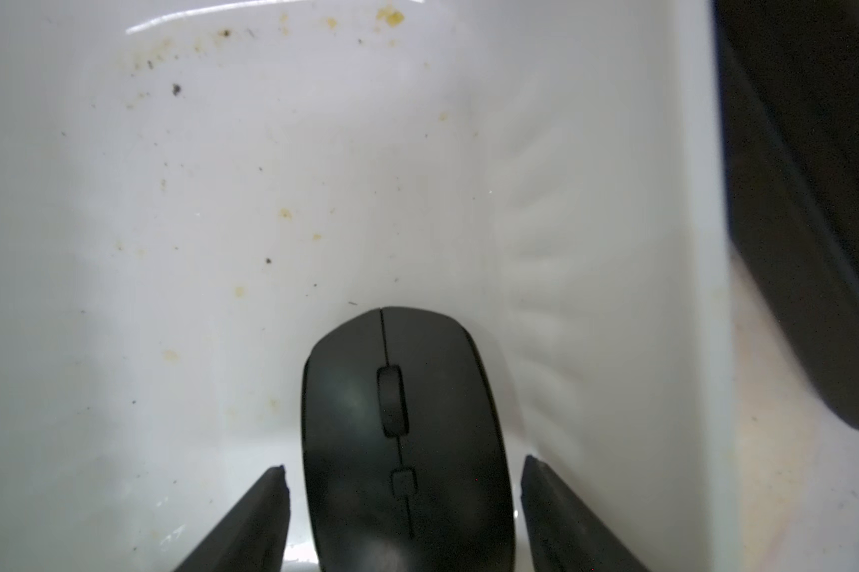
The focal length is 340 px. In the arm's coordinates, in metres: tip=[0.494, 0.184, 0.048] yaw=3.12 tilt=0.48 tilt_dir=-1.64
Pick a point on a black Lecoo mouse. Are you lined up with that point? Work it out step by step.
Black Lecoo mouse: pixel (404, 414)
Spot straight below the gripper: (404, 483)
Offset right in the image ~ 0.000 m
Offset up in the image ~ 0.019 m
Image right, in the arm's axes = (cos(yaw), sin(yaw)) = (cos(3.12), sin(3.12)) = (-1.000, 0.022)
Image up, in the arm's axes = (-sin(yaw), cos(yaw)) = (-0.022, -1.000)
Move = offset right * image right + offset up * image up = 0.000 * (-1.000, 0.022) + 0.019 * (-0.022, -1.000) = (0.000, -0.019) m
New position = tip + move = (0.494, 0.184) + (0.000, -0.019) = (0.494, 0.165) m
Length of the move = sqrt(0.000**2 + (-0.019)**2) = 0.019 m
Lined up (within 0.02 m)? 0.019 < 0.02, so yes
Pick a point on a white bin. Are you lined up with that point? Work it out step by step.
White bin: pixel (188, 207)
Spot straight below the gripper: (404, 483)
Offset right in the image ~ -0.073 m
Offset up in the image ~ 0.077 m
Image right, in the arm's axes = (cos(yaw), sin(yaw)) = (cos(3.12), sin(3.12)) = (-1.000, 0.022)
Image up, in the arm's axes = (-sin(yaw), cos(yaw)) = (-0.022, -1.000)
Move = offset right * image right + offset up * image up = -0.073 * (-1.000, 0.022) + 0.077 * (-0.022, -1.000) = (0.071, -0.079) m
New position = tip + move = (0.494, 0.184) + (0.071, -0.079) = (0.565, 0.105) m
Length of the move = sqrt(0.071**2 + (-0.079)**2) = 0.106 m
Lined up (within 0.02 m)? 0.106 >= 0.02, so no
